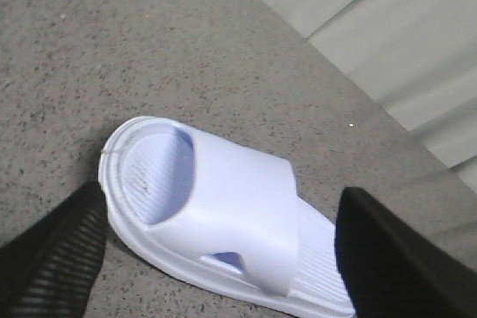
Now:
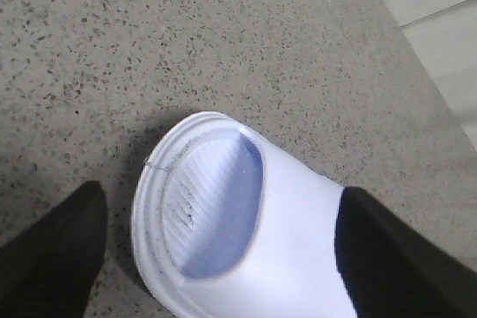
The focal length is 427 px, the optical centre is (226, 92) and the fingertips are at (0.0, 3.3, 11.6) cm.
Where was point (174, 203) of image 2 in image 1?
[130, 178]
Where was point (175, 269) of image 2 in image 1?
[138, 219]
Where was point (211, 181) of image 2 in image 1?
[158, 164]
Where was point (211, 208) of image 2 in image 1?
[162, 184]
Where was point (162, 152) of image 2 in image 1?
[112, 142]
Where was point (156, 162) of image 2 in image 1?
[109, 149]
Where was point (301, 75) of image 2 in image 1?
[222, 85]
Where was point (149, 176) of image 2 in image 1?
[105, 160]
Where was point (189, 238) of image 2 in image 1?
[147, 203]
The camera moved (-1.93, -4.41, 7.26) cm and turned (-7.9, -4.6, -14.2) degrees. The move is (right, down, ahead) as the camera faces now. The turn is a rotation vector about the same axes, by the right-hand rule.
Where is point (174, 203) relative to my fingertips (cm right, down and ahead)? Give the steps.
Match in image 1: (130, 178)
Lens distortion: small
Without the rotation = (130, 178) rotated by (7.9, 4.6, 14.2) degrees = (156, 97)
Shift in y = 97 − 203 = -106 px
Pixels from centre = 97 − 92 = 5 px
Depth = (focal length × move down − pixels from centre × move ahead) / shift = (427 × (-4.41) − 5 × 7.26) / (-106) = (-1883.07 − 36.3) / (-106) = -1919.37 / (-106) = 18.1 cm
Right of the camera = (x − centre x) × depth / focal length = (174 − 226) × 18.1 / 427 = -2.2 cm
Down from the camera = (y − centre y) × depth / focal length = (203 − 92) × 18.1 / 427 = 4.7 cm
From the fingertips = (right, down, depth) − fingertips = (-2.2, 4.7, 18.1) − (0.0, 3.3, 11.6) = (-2.2, 1.4, 6.5) cm
If I closed now, would that point be between the fingertips? no
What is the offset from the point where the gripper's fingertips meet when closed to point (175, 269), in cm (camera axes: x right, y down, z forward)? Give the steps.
Match in image 1: (138, 219)
Lens distortion: small
Without the rotation = (138, 219) rotated by (7.9, 4.6, 14.2) degrees = (155, 136)
Shift in y = 136 − 269 = -133 px
Pixels from centre = 136 − 92 = 44 px
Depth = (focal length × move down − pixels from centre × move ahead) / shift = (427 × (-4.41) − 44 × 7.26) / (-133) = (-1883.07 − 319.44) / (-133) = -2202.51 / (-133) = 16.6 cm
Right of the camera = (x − centre x) × depth / focal length = (175 − 226) × 16.6 / 427 = -2.0 cm
Down from the camera = (y − centre y) × depth / focal length = (269 − 92) × 16.6 / 427 = 6.9 cm
From the fingertips = (right, down, depth) − fingertips = (-2.0, 6.9, 16.6) − (0.0, 3.3, 11.6) = (-2.0, 3.6, 5.0) cm
If I closed now, would that point be between the fingertips? no
